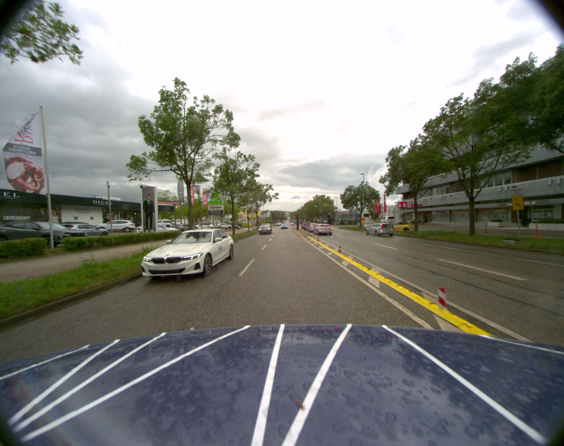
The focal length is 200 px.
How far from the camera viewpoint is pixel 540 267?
7.35m

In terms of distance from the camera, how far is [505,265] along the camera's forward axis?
7.80m

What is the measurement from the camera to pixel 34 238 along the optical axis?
11109 millimetres

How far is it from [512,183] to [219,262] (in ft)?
125

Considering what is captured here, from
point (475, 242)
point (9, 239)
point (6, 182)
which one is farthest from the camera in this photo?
point (475, 242)

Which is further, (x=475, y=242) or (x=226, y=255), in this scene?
(x=475, y=242)

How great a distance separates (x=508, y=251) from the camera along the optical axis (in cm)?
1161

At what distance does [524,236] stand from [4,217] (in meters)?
43.1

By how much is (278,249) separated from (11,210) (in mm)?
26961

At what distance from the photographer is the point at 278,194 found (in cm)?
3834

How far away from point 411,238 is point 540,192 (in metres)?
16.2

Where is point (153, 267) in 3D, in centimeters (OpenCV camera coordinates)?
(-359, 118, 551)

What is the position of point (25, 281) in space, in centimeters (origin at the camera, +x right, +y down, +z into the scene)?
(-679, 148, 522)

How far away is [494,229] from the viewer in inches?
957

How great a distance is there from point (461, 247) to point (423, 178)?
11270mm

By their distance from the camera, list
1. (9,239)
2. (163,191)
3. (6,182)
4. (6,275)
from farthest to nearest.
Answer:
(163,191)
(9,239)
(6,182)
(6,275)

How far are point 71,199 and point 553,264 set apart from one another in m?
39.0

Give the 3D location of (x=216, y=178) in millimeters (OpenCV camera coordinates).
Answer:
(-6579, -4529, 19456)

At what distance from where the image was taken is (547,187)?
21475mm

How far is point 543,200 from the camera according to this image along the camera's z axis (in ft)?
85.0

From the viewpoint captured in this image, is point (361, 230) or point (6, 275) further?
point (361, 230)

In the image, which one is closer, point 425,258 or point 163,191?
point 425,258

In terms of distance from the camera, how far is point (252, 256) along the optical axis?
10493mm
